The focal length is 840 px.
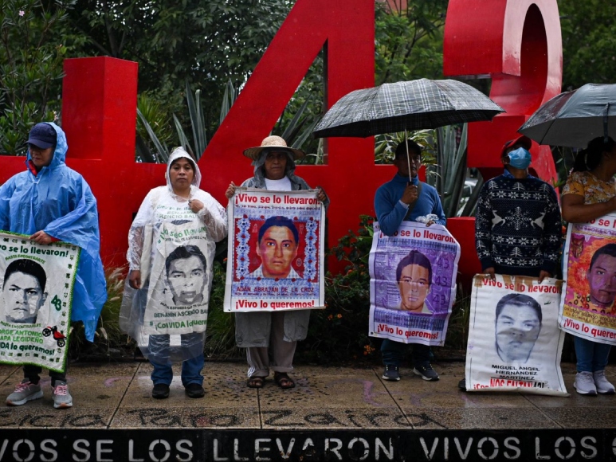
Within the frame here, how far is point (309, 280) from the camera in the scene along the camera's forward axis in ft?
20.3

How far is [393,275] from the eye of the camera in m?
6.35

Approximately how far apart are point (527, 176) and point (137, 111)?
13.5ft

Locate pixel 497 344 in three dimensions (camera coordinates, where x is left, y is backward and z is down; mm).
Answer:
(-1325, -5956, 795)

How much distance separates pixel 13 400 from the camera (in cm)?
538

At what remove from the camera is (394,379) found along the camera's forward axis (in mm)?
6329

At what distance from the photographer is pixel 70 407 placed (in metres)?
5.36

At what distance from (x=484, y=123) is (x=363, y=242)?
5.26 feet

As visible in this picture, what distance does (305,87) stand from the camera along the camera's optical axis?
12.3 metres

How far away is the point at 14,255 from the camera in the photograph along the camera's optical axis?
17.6 ft

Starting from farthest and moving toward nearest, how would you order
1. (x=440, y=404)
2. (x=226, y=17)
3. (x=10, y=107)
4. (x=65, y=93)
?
1. (x=226, y=17)
2. (x=10, y=107)
3. (x=65, y=93)
4. (x=440, y=404)

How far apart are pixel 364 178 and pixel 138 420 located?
3.39 meters

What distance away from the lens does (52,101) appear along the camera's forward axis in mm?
11247

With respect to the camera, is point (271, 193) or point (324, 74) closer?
point (271, 193)

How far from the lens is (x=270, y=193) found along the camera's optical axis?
6.10 meters

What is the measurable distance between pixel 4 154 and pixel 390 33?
334 inches

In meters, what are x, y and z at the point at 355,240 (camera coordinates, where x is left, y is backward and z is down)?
(-0.42, -7.36, 0.09)

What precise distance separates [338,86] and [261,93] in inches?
27.5

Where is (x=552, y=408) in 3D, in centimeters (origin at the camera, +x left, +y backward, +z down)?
(-160, -558, 116)

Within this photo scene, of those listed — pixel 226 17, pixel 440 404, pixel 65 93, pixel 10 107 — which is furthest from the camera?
pixel 226 17

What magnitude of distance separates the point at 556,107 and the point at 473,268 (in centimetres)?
218

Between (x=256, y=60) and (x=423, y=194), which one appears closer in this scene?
(x=423, y=194)

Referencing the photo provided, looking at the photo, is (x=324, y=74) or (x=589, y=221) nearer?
(x=589, y=221)
